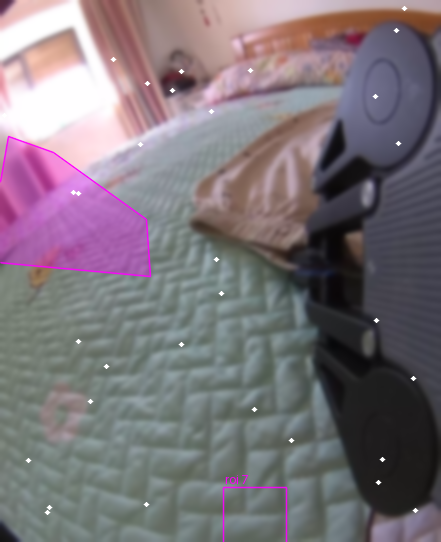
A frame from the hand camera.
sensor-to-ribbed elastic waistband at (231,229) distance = 20cm
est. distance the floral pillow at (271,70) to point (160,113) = 139cm
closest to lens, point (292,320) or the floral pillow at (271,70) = point (292,320)
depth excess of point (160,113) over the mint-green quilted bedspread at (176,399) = 196cm
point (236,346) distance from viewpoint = 13cm
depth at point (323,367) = 8cm
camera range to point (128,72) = 169cm
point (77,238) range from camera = 32cm
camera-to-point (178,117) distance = 141cm
